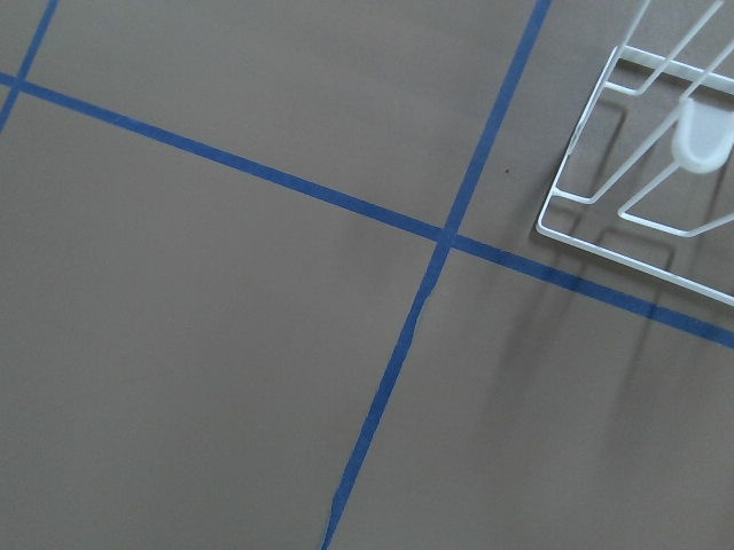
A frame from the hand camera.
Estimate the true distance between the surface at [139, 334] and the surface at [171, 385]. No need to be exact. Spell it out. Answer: Five centimetres.
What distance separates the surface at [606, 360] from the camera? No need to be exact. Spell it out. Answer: Thirty-three centimetres.
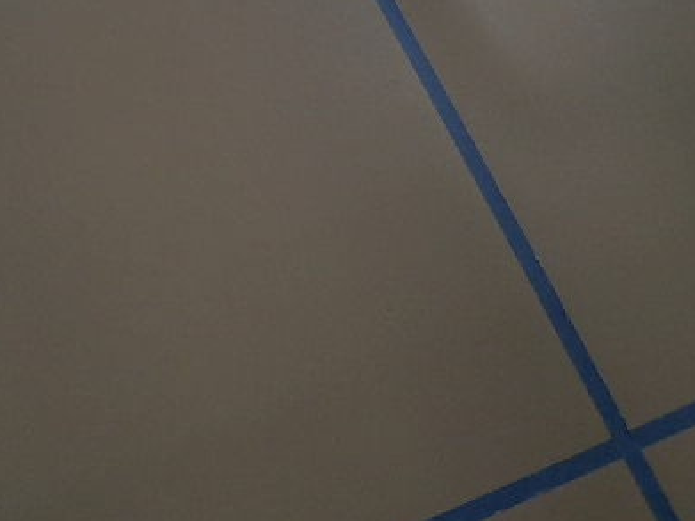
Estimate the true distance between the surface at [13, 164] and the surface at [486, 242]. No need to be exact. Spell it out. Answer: Twenty-seven centimetres.
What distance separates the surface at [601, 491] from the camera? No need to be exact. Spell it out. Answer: Forty-one centimetres.
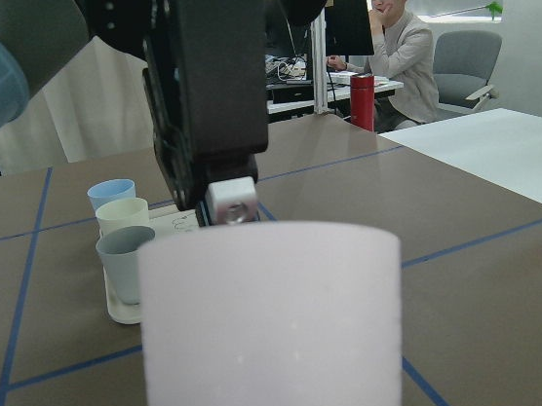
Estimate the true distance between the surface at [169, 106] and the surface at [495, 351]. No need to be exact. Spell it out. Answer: Forty-four centimetres.
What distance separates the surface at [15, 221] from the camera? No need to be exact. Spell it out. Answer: Eighty-seven centimetres.
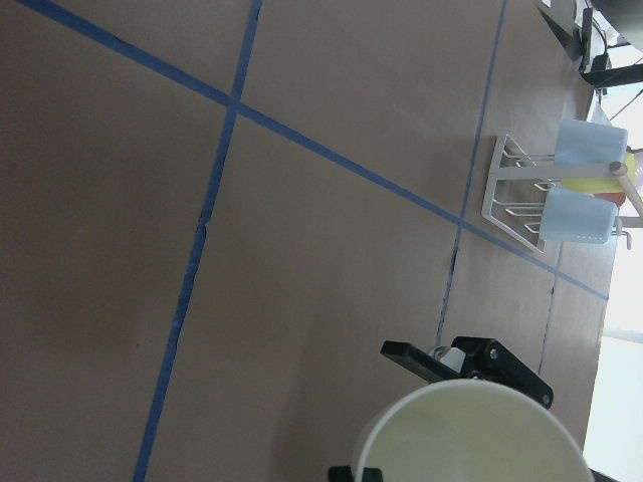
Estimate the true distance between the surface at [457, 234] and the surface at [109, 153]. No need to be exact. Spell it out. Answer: Forty-eight centimetres.
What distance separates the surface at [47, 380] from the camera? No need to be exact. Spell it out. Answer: Thirty-one centimetres.
